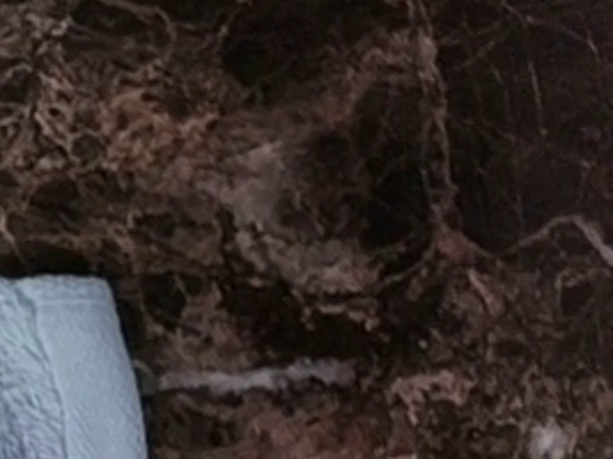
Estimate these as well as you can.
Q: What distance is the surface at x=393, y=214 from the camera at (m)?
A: Somewhere near 0.137 m.
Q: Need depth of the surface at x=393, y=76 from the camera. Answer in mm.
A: Roughly 137 mm from the viewpoint.
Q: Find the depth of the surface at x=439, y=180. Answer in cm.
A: Its depth is about 13.7 cm.
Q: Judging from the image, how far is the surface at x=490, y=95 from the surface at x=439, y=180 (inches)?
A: It comes to 0.7 in.
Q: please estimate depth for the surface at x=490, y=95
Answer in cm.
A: Roughly 13.8 cm from the viewpoint.
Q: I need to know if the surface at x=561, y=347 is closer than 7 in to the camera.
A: yes
